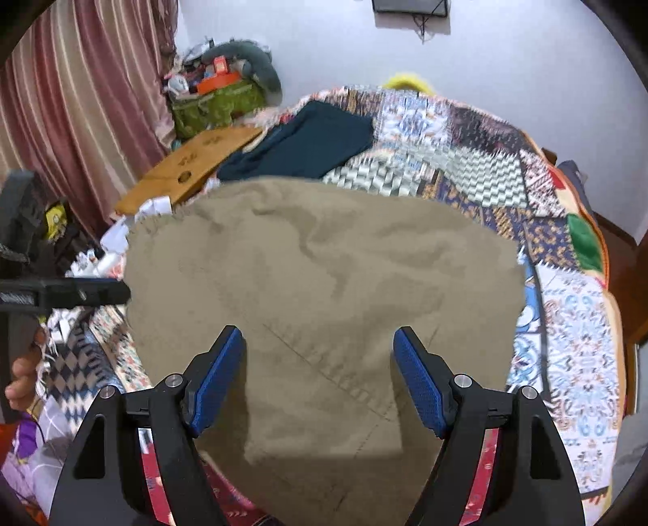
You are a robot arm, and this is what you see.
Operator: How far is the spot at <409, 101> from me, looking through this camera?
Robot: roughly 59.8 centimeters
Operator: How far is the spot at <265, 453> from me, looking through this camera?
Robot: roughly 9.4 centimeters
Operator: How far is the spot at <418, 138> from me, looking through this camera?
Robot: roughly 52.5 centimeters
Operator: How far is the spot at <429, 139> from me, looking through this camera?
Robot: roughly 51.2 centimeters
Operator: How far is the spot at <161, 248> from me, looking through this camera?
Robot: roughly 18.5 centimeters
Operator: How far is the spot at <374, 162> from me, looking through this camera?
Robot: roughly 35.3 centimeters
